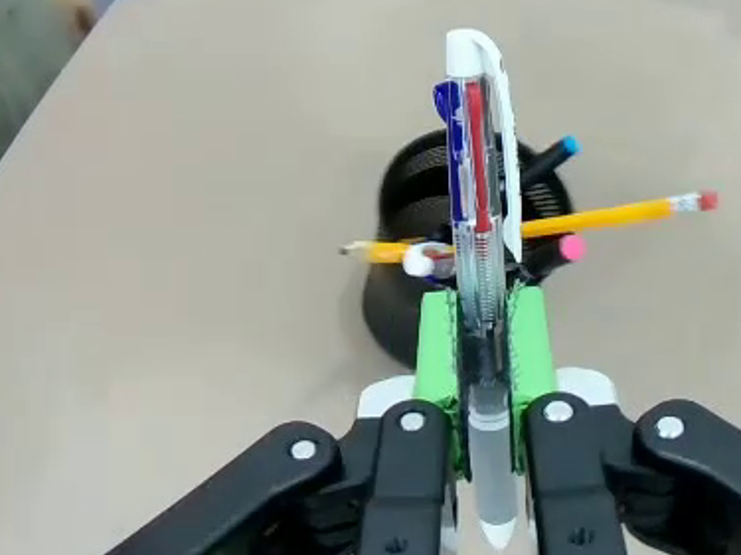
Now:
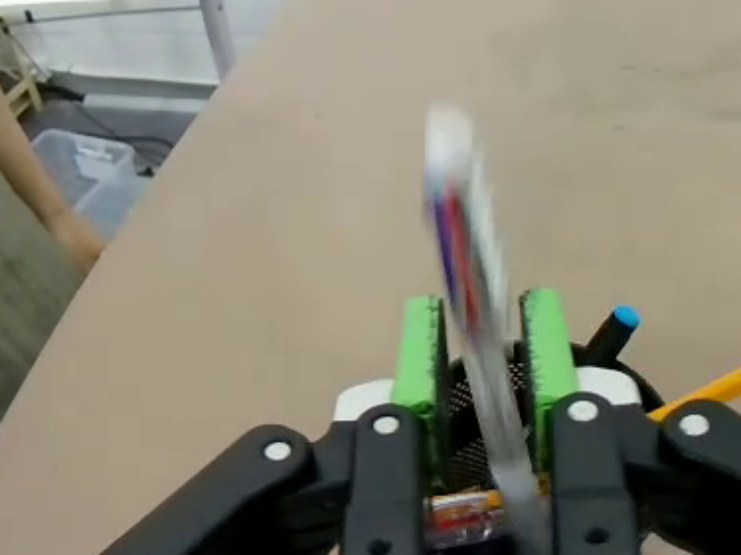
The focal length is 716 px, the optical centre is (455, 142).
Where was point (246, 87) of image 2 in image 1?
out of view
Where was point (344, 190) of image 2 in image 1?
out of view
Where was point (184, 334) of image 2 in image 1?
[187, 91]
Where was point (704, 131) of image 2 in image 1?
[641, 8]
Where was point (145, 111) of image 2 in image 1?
out of view
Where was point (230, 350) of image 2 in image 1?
[225, 110]
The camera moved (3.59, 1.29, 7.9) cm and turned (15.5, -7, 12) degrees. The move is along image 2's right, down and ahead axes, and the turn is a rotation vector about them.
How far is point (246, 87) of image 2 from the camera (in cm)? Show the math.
In image 1: out of view, so can't triangulate
Depth ≈ 52.6 cm
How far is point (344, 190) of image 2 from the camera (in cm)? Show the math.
In image 1: out of view, so can't triangulate
Depth ≈ 42.9 cm
